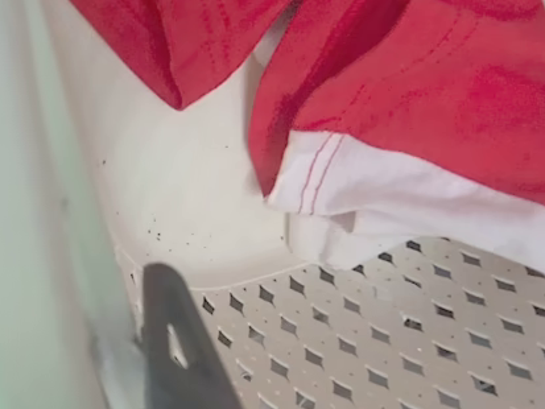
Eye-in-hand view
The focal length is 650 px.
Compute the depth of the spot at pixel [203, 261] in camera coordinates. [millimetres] 244 mm.
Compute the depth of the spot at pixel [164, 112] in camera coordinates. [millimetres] 220 mm.
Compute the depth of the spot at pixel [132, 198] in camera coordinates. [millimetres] 226 mm.
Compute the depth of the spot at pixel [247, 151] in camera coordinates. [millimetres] 237 mm.
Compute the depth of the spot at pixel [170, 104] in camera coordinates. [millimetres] 215 mm.
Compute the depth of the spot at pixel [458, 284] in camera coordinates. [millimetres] 238 mm.
